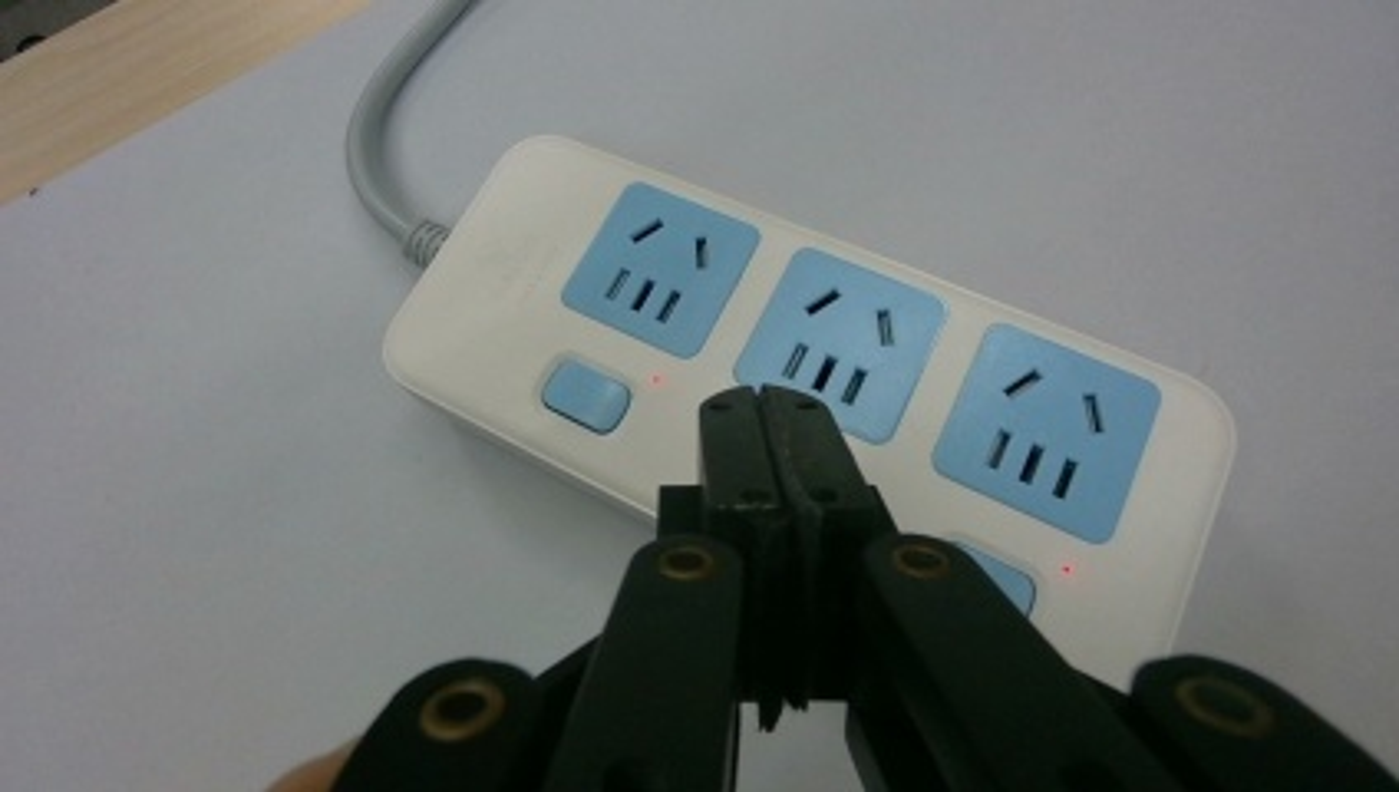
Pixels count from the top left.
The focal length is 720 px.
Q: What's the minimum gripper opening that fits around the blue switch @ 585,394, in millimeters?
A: To grasp the blue switch @ 585,394, the gripper must open about 12 mm.
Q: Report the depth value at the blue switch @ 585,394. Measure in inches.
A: The depth of the blue switch @ 585,394 is 5.8 in.
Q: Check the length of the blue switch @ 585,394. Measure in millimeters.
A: Along its longest axis, the blue switch @ 585,394 measures 18 mm.
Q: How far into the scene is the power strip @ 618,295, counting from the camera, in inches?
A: The power strip @ 618,295 is at a depth of 6.0 in.
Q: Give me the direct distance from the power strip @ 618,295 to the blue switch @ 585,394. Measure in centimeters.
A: Measured point to point, the power strip @ 618,295 and the blue switch @ 585,394 are 2.3 cm apart.
